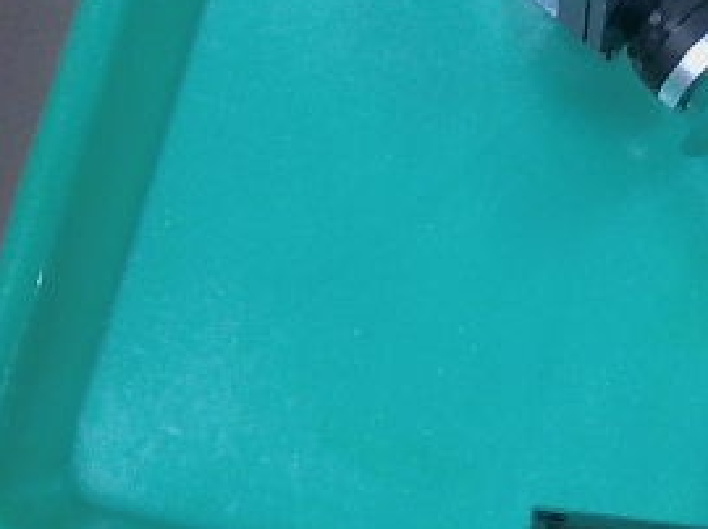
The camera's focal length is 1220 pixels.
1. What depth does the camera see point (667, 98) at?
About 27.8 cm from the camera.
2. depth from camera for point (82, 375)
Maybe 30.1 cm.
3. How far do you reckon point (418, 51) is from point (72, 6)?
Estimated: 8.6 cm.
